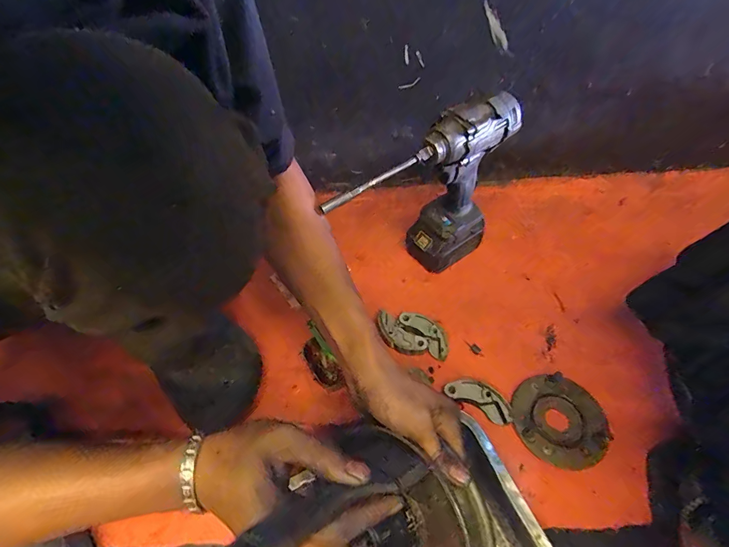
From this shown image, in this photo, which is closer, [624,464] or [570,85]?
[624,464]

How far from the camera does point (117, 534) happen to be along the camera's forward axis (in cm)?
39.6

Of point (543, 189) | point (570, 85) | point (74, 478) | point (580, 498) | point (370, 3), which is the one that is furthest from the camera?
point (543, 189)

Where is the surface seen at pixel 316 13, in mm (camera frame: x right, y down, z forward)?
(-65, -349, 482)

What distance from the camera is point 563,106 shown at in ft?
2.083

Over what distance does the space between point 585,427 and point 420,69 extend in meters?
0.528

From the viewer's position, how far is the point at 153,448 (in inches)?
10.22

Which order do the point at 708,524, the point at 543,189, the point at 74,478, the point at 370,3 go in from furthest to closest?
the point at 543,189, the point at 370,3, the point at 708,524, the point at 74,478

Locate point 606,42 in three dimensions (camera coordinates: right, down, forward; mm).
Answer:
(334, -319, 496)

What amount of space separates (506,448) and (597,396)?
0.455 feet

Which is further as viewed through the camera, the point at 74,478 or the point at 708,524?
the point at 708,524

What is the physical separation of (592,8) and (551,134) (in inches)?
10.04

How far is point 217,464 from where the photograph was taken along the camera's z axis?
23.8 cm

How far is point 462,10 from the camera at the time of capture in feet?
1.488

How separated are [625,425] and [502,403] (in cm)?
13.9

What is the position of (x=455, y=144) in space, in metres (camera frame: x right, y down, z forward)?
(0.105, -0.149, 0.417)

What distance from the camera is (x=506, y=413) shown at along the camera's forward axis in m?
0.441

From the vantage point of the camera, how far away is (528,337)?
0.538m

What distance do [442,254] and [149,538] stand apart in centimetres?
50.4

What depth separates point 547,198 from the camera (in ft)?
2.222

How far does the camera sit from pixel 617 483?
396 mm

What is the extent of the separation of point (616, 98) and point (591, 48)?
117mm

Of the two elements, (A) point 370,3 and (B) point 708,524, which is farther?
(A) point 370,3
